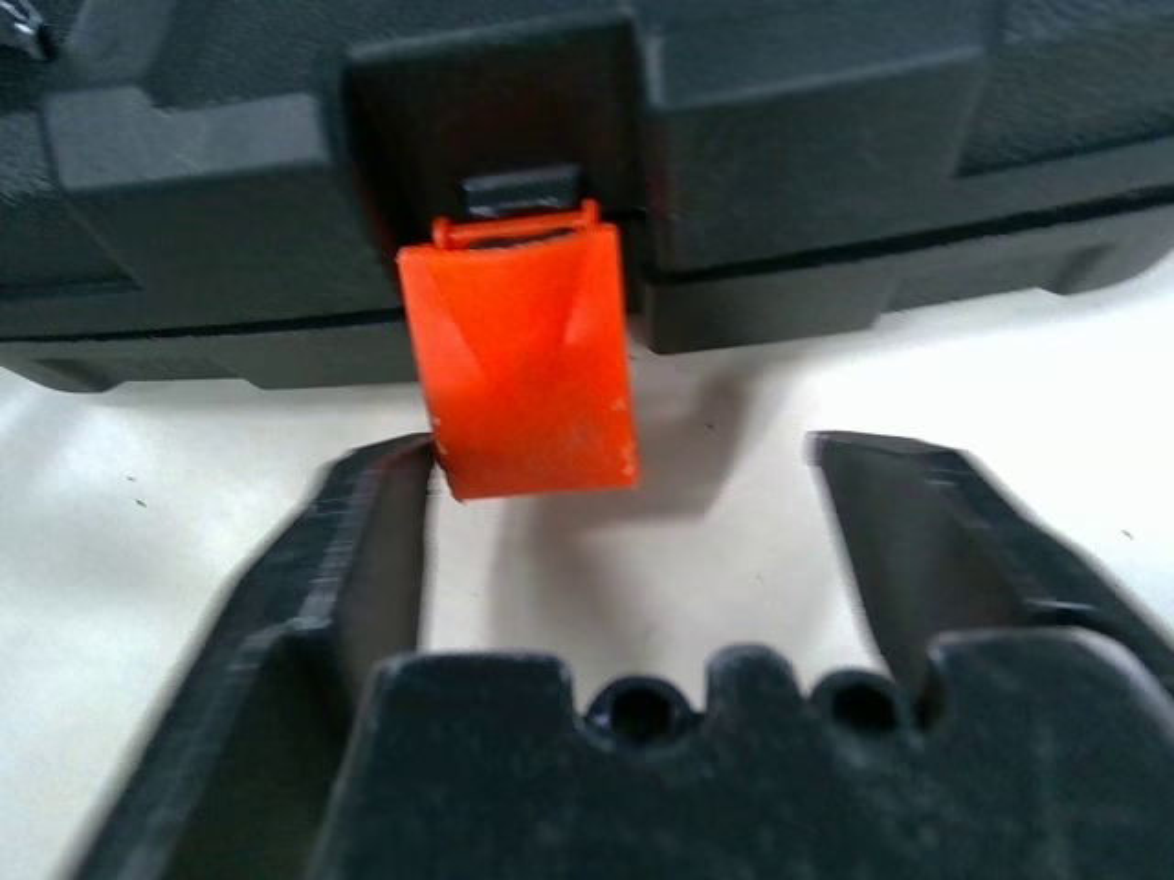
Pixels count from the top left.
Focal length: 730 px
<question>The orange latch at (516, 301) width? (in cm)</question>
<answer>It measures about 2.6 cm.</answer>
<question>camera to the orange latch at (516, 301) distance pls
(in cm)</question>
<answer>Roughly 8.8 cm.</answer>
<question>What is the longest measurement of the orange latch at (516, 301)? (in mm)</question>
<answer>Approximately 36 mm.</answer>
